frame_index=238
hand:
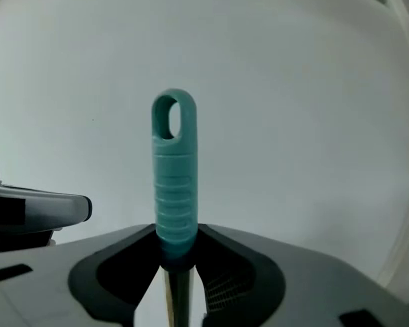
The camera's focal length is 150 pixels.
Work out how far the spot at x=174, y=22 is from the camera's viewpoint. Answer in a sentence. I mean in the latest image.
The depth of the spot at x=174, y=22 is 17.3 cm.
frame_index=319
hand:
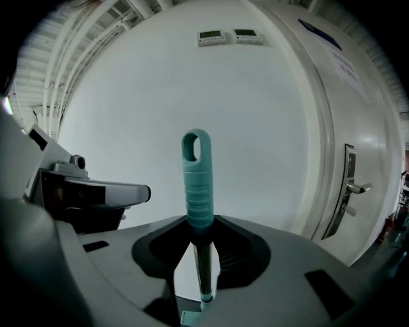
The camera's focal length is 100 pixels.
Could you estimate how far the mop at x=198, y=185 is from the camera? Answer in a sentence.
Judging by eye, the mop at x=198, y=185 is 7.6 cm from the camera.
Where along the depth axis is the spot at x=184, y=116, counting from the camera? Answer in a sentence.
The spot at x=184, y=116 has a depth from the camera of 21.7 cm.
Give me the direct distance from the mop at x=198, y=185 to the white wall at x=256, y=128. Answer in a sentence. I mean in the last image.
Between the mop at x=198, y=185 and the white wall at x=256, y=128, the distance is 18.8 cm.
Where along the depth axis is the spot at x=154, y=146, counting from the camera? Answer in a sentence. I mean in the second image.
In camera coordinates, the spot at x=154, y=146 has a depth of 24.1 cm.
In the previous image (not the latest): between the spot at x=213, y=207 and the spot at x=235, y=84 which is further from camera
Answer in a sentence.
Of the spot at x=213, y=207 and the spot at x=235, y=84, the more remote from the camera is the spot at x=213, y=207.
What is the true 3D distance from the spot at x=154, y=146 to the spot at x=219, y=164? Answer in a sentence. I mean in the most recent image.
From the spot at x=154, y=146 to the spot at x=219, y=164 it is 17.8 cm.
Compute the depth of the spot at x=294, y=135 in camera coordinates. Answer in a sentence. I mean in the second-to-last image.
The spot at x=294, y=135 sits 20.2 cm from the camera.
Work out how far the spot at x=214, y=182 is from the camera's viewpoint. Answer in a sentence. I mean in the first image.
Looking through the camera, the spot at x=214, y=182 is about 21.5 cm away.
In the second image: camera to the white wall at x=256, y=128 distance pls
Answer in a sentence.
Along the camera's viewing axis, the white wall at x=256, y=128 is 18.8 cm out.
